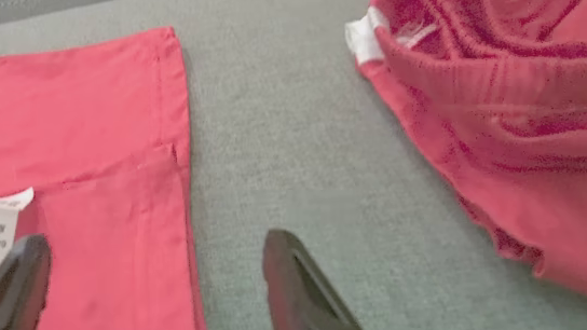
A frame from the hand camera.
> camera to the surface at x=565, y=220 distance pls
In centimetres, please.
17.6 centimetres or so.
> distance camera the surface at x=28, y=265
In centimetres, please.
I'd estimate 8.5 centimetres.
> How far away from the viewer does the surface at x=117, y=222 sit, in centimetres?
About 18.2 centimetres.
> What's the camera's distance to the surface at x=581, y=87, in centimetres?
Its depth is about 17.1 centimetres.
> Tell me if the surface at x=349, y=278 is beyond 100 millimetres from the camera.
Yes
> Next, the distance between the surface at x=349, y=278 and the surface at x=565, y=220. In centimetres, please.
They're about 6.2 centimetres apart.
